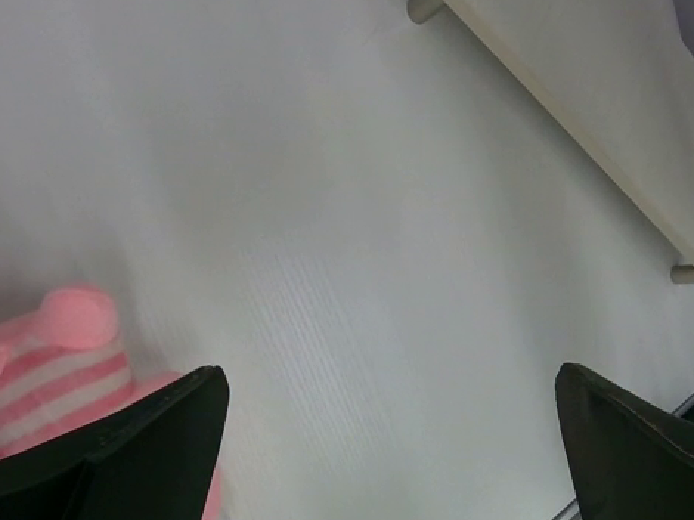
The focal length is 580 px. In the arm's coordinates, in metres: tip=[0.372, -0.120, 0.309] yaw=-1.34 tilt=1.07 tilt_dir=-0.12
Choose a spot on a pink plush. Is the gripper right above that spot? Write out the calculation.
Pink plush: pixel (25, 380)
Where the gripper would land: (169, 370)
Offset right in the picture ≈ -0.084 m
Offset up in the picture ≈ -0.004 m
Picture right, in the arm's axes = (cos(yaw), sin(yaw)) = (cos(-1.34), sin(-1.34)) = (0.229, -0.973)
Picture up, in the arm's axes = (-sin(yaw), cos(yaw)) = (0.973, 0.229)
Move = offset right × picture right + offset up × picture up = -0.084 × (0.229, -0.973) + (-0.004) × (0.973, 0.229) = (-0.023, 0.081) m
New position = tip + move = (0.372, -0.120) + (-0.023, 0.081) = (0.349, -0.039) m
Length of the move = √((-0.023)² + 0.081²) = 0.084 m
Lined up (within 0.02 m)? 0.084 ≥ 0.02, so no
